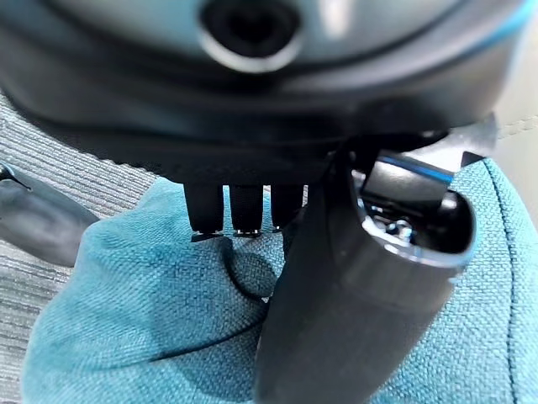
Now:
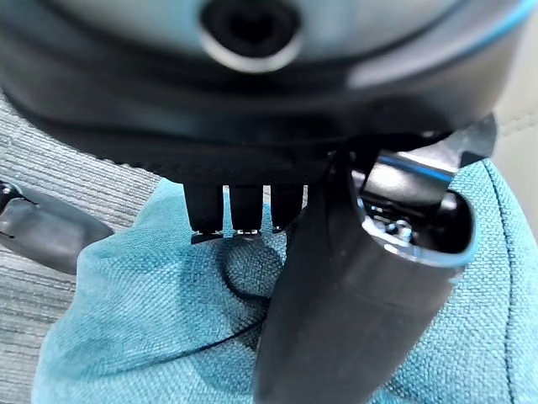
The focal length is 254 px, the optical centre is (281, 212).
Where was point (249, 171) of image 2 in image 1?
on the gripper
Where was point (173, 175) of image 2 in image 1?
on the gripper
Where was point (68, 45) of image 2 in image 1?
on the gripper
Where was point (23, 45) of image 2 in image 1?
on the gripper
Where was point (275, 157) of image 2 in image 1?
on the gripper
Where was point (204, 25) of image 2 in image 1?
on the gripper
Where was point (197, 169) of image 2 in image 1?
on the gripper
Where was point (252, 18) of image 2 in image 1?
on the gripper
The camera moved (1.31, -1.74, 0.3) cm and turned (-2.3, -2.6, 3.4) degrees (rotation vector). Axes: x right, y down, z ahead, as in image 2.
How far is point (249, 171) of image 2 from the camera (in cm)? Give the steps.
In image 1: it moves with the camera, so can't triangulate
Estimated depth ≈ 7.2 cm
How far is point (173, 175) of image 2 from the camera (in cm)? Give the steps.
In image 1: it moves with the camera, so can't triangulate
Estimated depth ≈ 7.4 cm
